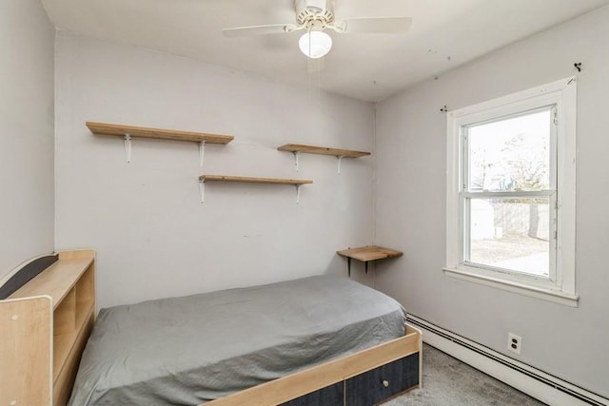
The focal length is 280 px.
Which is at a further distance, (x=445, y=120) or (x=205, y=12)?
(x=445, y=120)

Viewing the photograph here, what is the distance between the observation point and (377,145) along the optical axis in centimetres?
333

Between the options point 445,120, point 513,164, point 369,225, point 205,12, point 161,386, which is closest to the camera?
point 161,386

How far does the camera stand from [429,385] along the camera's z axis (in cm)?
204

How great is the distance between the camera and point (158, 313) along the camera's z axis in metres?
1.86

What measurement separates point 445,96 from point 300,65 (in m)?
1.36

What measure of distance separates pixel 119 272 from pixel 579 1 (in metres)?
3.48

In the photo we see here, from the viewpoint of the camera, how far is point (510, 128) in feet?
7.17

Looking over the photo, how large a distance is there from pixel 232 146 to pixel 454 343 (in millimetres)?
2617

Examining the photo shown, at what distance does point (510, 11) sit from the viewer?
5.71 ft

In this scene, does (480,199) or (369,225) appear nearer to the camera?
(480,199)

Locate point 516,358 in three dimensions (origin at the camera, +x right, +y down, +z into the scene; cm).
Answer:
(155, 114, 204)

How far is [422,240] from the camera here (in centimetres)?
276

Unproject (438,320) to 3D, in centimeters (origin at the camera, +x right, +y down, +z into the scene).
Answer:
(125, 110, 260)

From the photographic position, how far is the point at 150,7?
67.7 inches

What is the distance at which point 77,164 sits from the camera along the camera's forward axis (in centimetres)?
198

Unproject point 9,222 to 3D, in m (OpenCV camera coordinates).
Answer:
(-1.34, 0.09, 1.26)

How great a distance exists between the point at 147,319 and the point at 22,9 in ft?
5.93

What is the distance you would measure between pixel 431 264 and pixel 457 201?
0.66 metres

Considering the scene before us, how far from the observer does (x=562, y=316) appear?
1.83 metres

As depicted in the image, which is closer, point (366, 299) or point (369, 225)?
point (366, 299)

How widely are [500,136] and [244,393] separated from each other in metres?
2.56

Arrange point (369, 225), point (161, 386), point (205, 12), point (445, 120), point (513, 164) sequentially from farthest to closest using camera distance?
1. point (369, 225)
2. point (445, 120)
3. point (513, 164)
4. point (205, 12)
5. point (161, 386)
